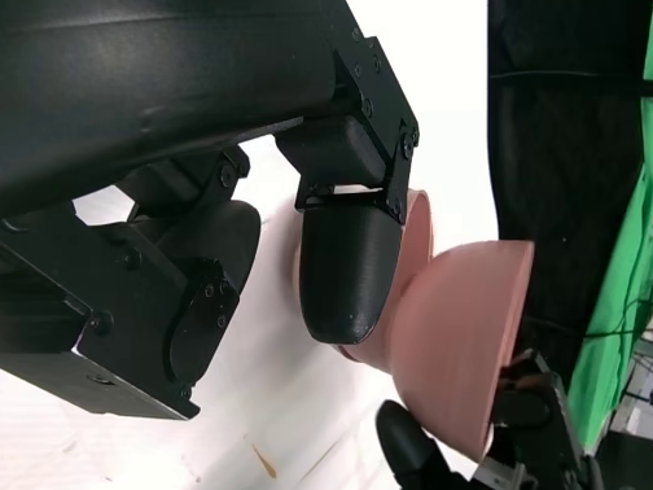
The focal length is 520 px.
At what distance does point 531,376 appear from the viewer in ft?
0.741

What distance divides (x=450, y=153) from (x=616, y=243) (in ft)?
1.715

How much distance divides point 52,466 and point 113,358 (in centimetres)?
21.3

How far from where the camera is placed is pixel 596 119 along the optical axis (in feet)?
2.488

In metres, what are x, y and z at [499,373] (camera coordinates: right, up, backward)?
(0.077, -0.058, -0.228)

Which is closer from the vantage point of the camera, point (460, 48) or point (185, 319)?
point (185, 319)

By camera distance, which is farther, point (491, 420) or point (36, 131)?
point (491, 420)

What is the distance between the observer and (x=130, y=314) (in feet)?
0.285

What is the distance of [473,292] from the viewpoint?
0.238 metres

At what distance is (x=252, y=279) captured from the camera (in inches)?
12.80

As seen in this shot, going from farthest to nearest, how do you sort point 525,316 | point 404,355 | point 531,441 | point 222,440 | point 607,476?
1. point 607,476
2. point 525,316
3. point 222,440
4. point 404,355
5. point 531,441

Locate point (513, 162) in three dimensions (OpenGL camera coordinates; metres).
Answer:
(0.321, 0.141, -0.866)

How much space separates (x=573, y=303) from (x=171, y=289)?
1004mm

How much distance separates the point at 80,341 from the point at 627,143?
85.4cm

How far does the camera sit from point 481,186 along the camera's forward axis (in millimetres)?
567

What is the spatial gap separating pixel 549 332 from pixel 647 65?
54.5cm

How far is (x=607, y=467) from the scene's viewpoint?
4.617 feet

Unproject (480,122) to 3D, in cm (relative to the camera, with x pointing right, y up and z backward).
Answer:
(16.0, 12.8, -52.6)

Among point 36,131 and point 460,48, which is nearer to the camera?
point 36,131

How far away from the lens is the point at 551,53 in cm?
74.9

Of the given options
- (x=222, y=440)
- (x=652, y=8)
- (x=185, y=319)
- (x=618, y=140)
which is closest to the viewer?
(x=185, y=319)

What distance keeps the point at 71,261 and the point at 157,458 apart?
26.3 centimetres

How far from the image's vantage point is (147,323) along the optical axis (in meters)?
0.090
